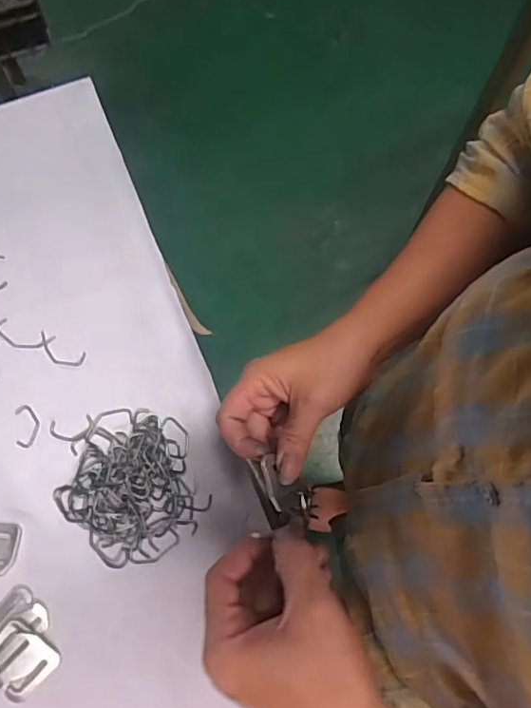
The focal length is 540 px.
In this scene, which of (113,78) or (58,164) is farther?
(113,78)

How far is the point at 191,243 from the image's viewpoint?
1.33 meters

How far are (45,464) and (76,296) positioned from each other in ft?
0.48

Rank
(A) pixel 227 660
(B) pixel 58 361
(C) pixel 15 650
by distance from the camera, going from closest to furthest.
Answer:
1. (A) pixel 227 660
2. (C) pixel 15 650
3. (B) pixel 58 361

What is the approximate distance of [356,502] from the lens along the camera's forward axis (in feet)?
1.31

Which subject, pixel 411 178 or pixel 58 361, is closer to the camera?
pixel 58 361

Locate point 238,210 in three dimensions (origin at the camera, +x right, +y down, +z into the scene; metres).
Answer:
(-0.070, -0.377, 1.385)

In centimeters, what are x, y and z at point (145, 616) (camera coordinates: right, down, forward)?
(-8.7, 18.9, 40.1)

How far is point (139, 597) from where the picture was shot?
0.40 m

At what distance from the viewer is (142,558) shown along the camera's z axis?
1.337ft

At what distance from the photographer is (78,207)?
499 mm

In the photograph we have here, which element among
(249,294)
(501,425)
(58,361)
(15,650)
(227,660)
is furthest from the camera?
(249,294)

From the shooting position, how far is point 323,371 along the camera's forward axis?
35.9cm

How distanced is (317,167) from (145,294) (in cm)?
107.5

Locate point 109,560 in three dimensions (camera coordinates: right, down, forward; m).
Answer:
(-0.115, 0.151, 0.406)

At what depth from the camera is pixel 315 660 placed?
0.26m

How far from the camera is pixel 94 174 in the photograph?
50.5 centimetres

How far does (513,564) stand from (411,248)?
0.22 meters

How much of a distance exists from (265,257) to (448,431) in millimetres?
1110

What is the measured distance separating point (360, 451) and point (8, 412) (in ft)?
0.92

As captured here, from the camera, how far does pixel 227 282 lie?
128.4 centimetres

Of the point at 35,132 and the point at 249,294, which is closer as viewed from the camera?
the point at 35,132

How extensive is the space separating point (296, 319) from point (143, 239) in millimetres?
778
